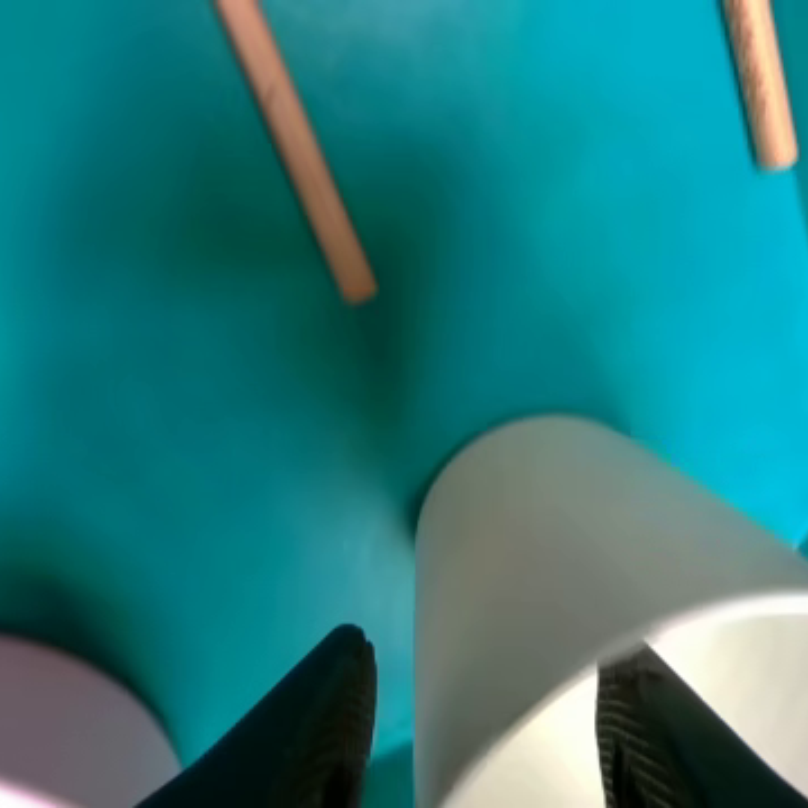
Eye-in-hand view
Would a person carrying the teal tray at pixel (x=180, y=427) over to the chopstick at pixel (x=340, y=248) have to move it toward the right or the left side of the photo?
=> Right.
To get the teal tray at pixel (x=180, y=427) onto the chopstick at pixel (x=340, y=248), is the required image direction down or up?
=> Up.
